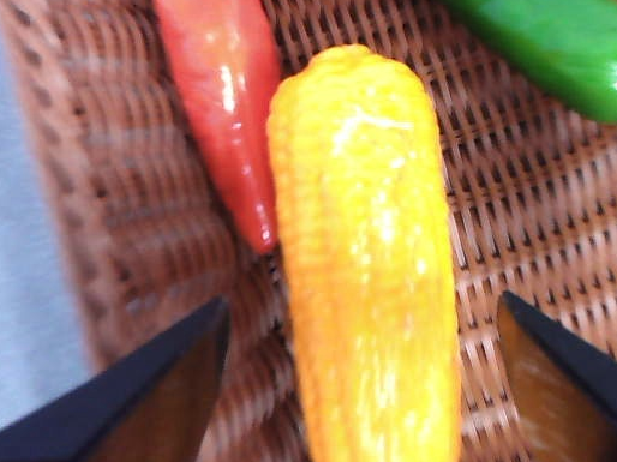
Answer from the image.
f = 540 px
[request] Is the basket at (611, 228) right of the gripper or left of it?
[reply] right
[request] How far left or right, up or down, and forward or back must the fingertips move to reach the orange-yellow bumpy corn at (352, 123)?
[reply] left by 0.4 cm / up by 3.7 cm / forward by 2.6 cm
[request] Tell me whether the jaws would still fall short of the basket at (611, 228) once pushed 10 cm along their axis. Reply YES or NO.
[reply] NO
[request] Distance between end-effector fingertips and the green pepper at (579, 42)?
[reply] approx. 9.4 cm
